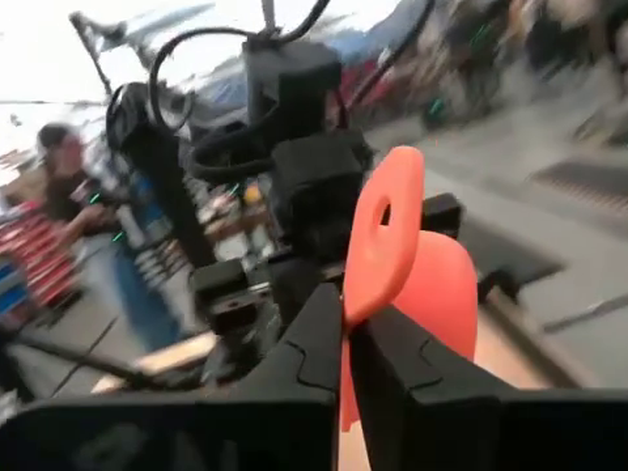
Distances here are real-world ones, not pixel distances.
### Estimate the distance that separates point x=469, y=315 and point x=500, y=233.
9.4 feet

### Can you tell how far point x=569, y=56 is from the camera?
13.5 feet

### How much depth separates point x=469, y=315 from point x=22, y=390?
1.8 feet

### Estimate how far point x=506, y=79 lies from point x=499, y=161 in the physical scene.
3.9 feet

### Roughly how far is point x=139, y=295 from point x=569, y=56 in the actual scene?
14.6 feet

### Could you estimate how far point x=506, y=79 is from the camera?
15.4 feet

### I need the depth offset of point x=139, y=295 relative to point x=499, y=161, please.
-7.0 feet

